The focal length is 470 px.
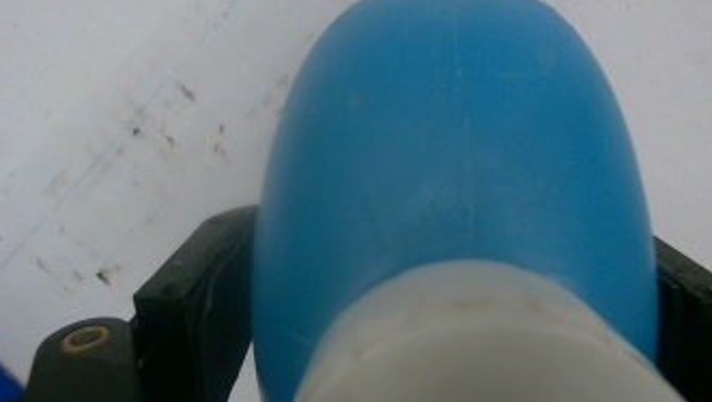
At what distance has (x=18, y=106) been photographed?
0.225 m

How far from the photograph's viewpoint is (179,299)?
0.220ft

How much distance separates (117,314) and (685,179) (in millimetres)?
280

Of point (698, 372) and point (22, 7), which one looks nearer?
point (698, 372)

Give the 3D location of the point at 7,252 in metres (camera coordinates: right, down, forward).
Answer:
(-0.177, 0.026, 0.239)

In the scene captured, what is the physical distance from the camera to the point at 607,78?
19.9cm

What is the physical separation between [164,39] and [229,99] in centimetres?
3.9

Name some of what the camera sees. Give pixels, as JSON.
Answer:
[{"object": "upright blue plastic bottle", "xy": [452, 151]}]

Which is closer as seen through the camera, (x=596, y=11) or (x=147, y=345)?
(x=147, y=345)

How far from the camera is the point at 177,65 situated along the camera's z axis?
0.215 metres

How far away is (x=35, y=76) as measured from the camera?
0.728 feet

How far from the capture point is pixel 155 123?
0.221 metres

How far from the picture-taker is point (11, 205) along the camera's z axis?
0.768 feet

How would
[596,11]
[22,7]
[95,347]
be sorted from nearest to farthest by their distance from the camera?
[95,347], [596,11], [22,7]

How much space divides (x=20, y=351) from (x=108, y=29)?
17.4 cm

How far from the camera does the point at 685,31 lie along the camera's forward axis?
195 mm

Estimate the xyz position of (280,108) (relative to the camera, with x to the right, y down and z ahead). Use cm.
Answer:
(-3.4, -4.2, 21.5)

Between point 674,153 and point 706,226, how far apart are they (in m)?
0.038
